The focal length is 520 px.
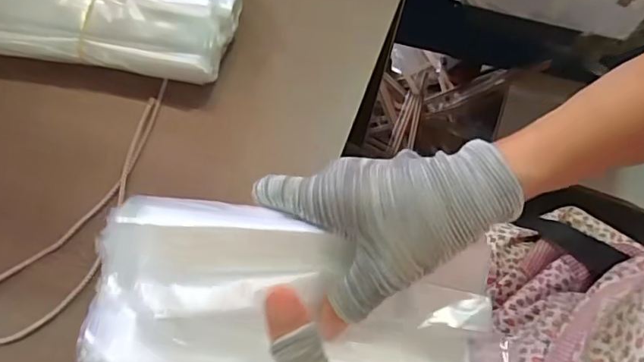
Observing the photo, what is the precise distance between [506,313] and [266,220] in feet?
0.778

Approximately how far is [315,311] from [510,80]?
0.712 metres

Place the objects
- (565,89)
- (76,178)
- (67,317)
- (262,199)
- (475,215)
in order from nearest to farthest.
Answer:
(475,215) → (262,199) → (67,317) → (76,178) → (565,89)

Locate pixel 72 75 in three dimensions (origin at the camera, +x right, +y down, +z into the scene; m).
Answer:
(-0.210, -0.088, 0.432)

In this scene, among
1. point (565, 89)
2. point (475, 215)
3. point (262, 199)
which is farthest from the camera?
point (565, 89)

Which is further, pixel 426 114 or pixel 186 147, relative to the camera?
pixel 426 114

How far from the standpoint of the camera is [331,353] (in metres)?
0.290

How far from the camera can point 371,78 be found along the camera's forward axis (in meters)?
0.452

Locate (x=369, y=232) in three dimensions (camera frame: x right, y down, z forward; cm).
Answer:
(2.4, 2.7, 26.6)

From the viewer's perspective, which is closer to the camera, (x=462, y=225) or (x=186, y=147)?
(x=462, y=225)

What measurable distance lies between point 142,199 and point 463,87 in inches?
32.79

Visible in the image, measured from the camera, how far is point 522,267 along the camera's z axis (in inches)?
17.87

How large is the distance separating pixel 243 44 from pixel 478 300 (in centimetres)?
29.2

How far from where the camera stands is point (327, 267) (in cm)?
28.6

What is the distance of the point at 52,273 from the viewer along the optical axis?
36.7 centimetres

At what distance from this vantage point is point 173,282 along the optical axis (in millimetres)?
252

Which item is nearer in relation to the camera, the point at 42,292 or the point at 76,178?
the point at 42,292

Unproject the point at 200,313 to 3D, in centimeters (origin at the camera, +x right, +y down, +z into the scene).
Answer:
(-6.0, 6.5, 25.2)

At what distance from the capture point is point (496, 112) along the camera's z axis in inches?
36.80

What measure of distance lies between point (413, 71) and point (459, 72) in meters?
0.091

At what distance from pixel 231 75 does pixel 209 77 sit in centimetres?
3.1

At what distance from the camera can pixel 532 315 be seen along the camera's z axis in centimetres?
40.6

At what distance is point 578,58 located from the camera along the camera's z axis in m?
0.806
